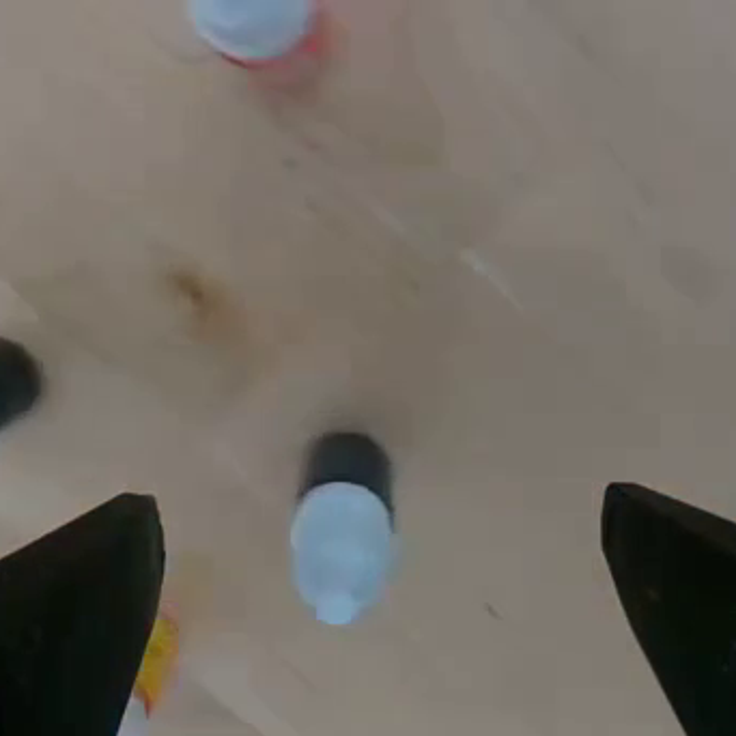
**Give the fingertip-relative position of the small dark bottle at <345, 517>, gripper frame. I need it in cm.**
0.6 left; 0.9 down; 1.3 forward

